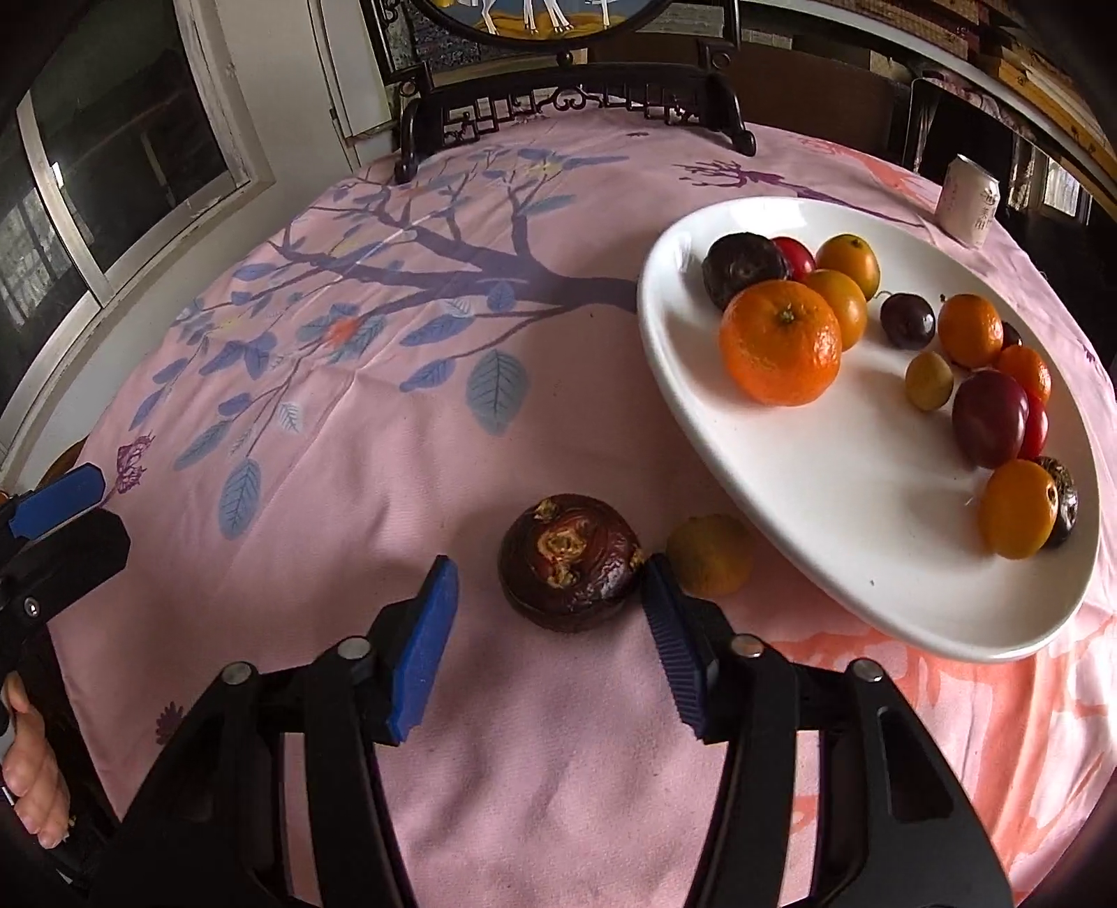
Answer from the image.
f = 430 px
From the image, the width of the dark wrinkled fruit located at (x=572, y=559) is estimated at 3.7 cm.
The z-distance from the camera to the dark wrinkled fruit located at (x=572, y=559) is 11.0 cm.
The depth of the white oval plate located at (x=859, y=483) is 12.2 cm.
